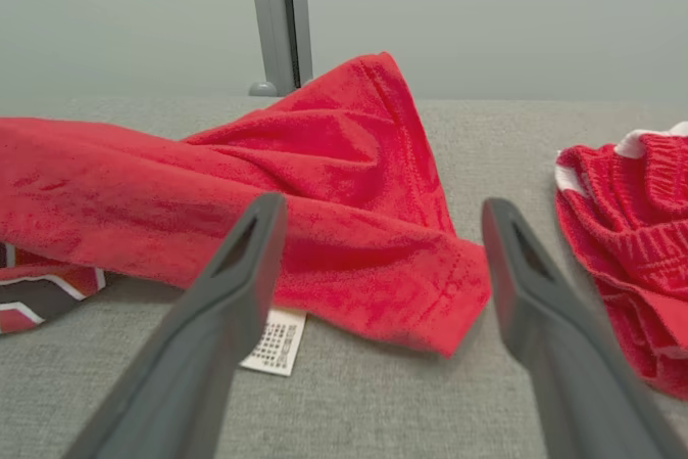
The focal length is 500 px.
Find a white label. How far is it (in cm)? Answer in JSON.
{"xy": [271, 360], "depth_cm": 18.3}
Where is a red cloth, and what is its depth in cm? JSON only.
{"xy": [116, 199], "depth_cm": 18.3}
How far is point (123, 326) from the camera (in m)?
0.195
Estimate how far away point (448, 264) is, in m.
0.189
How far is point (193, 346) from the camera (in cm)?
7.2
